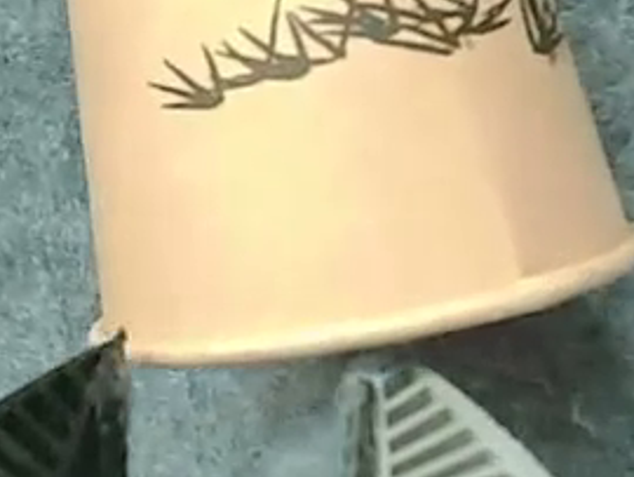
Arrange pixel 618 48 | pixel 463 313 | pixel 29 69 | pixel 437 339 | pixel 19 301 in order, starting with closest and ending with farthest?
pixel 463 313 → pixel 618 48 → pixel 437 339 → pixel 29 69 → pixel 19 301

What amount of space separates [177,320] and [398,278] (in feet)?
0.084

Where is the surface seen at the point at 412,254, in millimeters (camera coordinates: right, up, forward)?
(10, -2, 115)

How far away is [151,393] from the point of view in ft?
0.751

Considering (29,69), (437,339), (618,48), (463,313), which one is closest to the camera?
(463,313)

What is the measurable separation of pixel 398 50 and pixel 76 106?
11.7 centimetres

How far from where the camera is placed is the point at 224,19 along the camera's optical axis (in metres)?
0.117

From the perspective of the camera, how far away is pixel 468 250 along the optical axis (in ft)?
0.379

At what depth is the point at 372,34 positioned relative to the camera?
0.379ft

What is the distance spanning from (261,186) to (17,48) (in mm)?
124

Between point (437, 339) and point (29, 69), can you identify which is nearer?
point (437, 339)

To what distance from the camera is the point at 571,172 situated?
12.4 cm

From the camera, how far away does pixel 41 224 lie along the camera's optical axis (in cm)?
23.2

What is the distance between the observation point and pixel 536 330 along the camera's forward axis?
18.0 centimetres

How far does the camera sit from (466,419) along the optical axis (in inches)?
4.43

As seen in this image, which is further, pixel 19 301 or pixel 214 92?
pixel 19 301

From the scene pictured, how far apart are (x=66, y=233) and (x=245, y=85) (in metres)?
0.122

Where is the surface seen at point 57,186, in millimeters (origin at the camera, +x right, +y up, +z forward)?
(-56, 11, 226)

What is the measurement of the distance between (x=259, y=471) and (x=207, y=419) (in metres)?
0.015

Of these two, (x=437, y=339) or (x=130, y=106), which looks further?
(x=437, y=339)

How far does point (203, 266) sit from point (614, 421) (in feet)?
0.286

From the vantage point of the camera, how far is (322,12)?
115 mm

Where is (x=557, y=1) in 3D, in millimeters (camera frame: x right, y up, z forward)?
(35, 35, 162)
